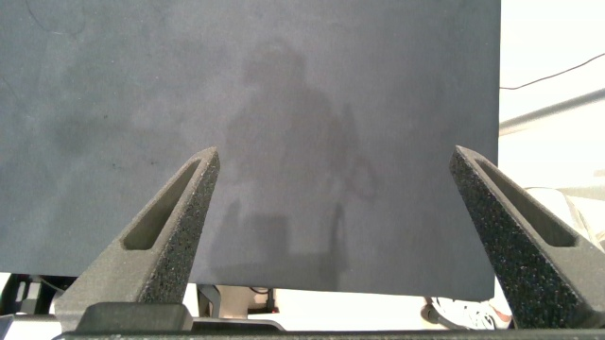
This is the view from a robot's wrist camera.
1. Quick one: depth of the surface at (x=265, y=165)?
approximately 299 mm
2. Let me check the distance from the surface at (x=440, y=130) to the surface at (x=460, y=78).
approximately 66 mm
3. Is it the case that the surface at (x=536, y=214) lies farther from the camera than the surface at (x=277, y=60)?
no
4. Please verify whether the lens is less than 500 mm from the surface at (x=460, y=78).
yes
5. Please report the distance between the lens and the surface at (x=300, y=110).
approximately 310 mm
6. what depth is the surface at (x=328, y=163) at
approximately 310 mm
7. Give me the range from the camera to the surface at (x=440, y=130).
approximately 333 mm
